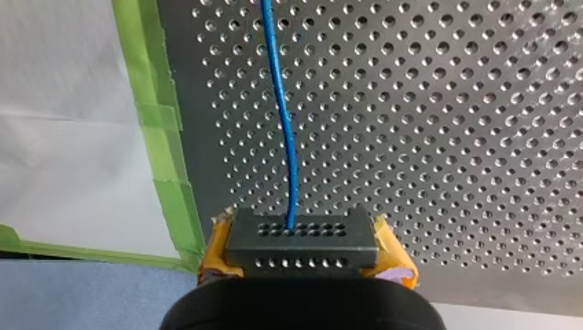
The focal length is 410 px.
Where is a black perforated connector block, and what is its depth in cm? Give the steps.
Position in the image: (329, 248)
Endpoints: (227, 243), (374, 243)
Size in pixels = 374 - 227 = 147 px
Physical size ~ 4.0 cm
Distance = focal length * physical size / size in pixels = 410 * 4.0 / 147 = 11.2 cm
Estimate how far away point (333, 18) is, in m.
0.313
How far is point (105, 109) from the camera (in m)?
0.409
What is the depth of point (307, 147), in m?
0.386
